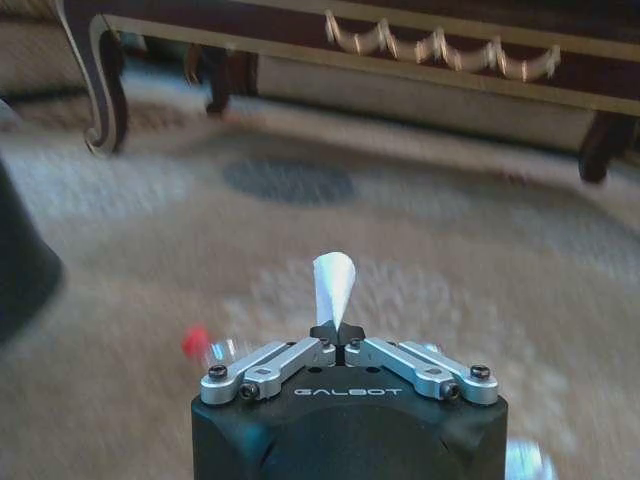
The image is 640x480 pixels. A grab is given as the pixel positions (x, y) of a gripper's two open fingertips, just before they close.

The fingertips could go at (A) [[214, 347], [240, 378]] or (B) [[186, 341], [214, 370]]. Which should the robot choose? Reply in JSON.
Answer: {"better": "B", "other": "finger_hits_object"}

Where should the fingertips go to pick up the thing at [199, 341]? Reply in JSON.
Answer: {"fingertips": [[182, 342], [208, 375]]}

